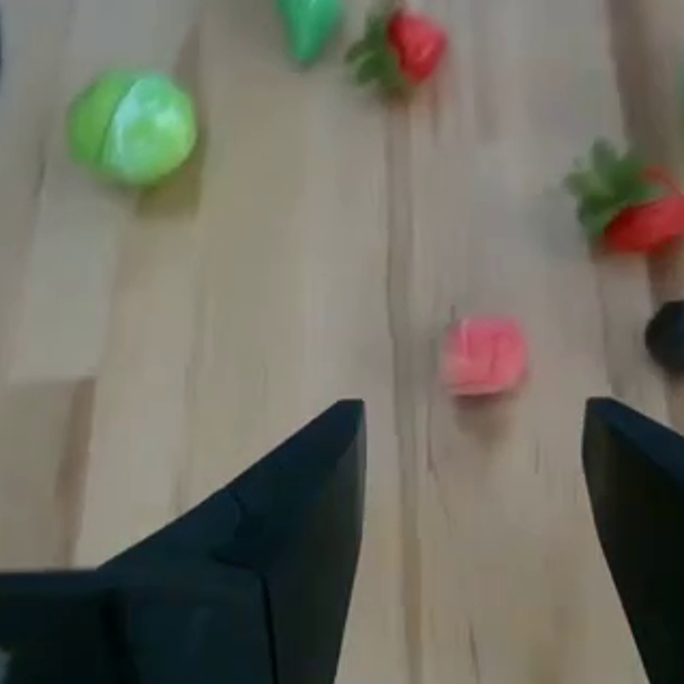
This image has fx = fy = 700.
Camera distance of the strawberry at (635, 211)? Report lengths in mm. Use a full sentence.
Along the camera's viewing axis, the strawberry at (635, 211) is 243 mm out.
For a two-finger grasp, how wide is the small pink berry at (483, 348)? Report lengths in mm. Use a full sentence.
The small pink berry at (483, 348) is roughly 29 mm across.
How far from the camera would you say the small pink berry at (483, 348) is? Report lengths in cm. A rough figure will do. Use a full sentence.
The z-distance from the camera to the small pink berry at (483, 348) is 24 cm.
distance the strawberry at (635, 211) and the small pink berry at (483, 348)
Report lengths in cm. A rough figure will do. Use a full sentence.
The direct distance between the strawberry at (635, 211) and the small pink berry at (483, 348) works out to 7 cm.
